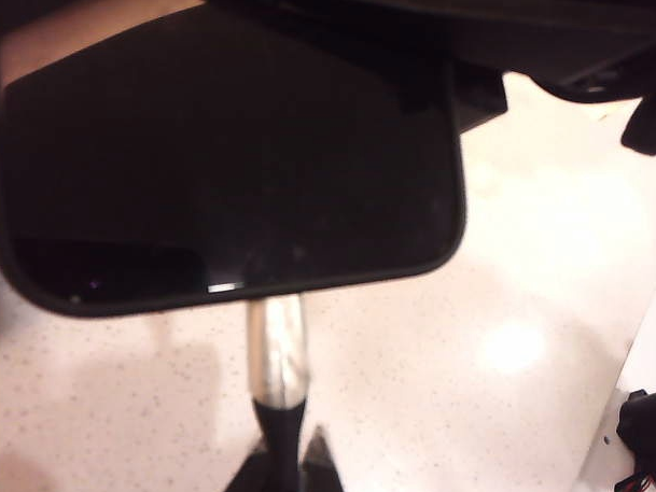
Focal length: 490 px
between pixel 450,61 and pixel 617,454 which is further from camera Pixel 617,454.
Out of pixel 488,449 and pixel 313,94, which is closer in? Pixel 313,94.
Depth estimate for the black phone at 235,151, please. A rough figure will do. 8 cm.
